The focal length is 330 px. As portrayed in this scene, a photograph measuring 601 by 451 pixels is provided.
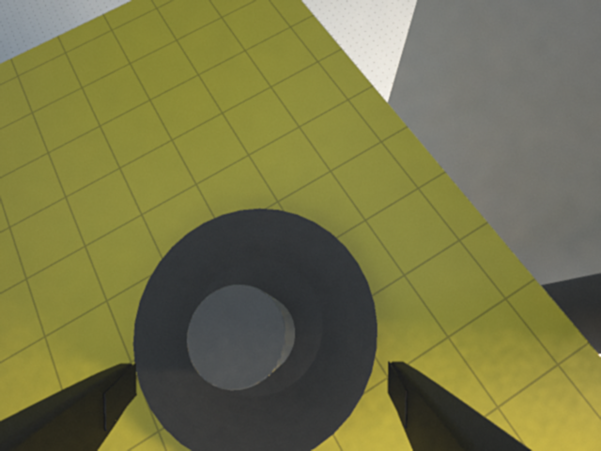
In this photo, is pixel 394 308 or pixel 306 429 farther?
pixel 394 308

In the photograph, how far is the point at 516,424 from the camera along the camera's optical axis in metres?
0.223

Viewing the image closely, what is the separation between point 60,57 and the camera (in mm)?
345

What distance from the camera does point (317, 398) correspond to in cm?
22.4

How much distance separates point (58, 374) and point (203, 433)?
12.6 cm

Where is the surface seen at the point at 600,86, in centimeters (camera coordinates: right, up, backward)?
(39.1, 18.0, -43.1)

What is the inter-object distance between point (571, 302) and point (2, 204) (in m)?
0.591

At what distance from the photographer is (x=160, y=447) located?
0.761 feet

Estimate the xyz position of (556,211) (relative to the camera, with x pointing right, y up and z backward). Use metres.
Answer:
(0.463, 0.025, -0.599)

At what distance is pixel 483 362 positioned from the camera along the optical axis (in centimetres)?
23.5

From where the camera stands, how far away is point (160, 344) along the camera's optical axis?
0.785 ft

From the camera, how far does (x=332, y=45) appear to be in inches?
12.91

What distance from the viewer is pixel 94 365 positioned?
0.251 meters

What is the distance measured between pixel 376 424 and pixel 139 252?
0.224 m

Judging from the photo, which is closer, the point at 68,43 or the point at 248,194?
the point at 248,194

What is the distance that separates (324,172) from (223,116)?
0.366 feet

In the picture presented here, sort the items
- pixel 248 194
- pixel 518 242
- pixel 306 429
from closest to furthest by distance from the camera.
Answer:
pixel 306 429
pixel 248 194
pixel 518 242
